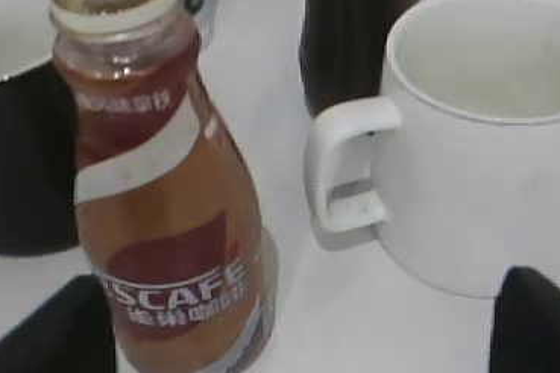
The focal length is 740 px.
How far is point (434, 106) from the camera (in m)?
0.24
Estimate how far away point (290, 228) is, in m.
0.31
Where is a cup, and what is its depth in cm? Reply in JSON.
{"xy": [459, 187], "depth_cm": 24.9}
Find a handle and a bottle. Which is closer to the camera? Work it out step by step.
Handle: pixel (348, 120), depth ≈ 24.9 cm
Bottle: pixel (169, 225), depth ≈ 20.3 cm
Compare the depths: 20.3 < 24.9
Closer to the camera: bottle
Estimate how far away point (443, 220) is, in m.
0.26
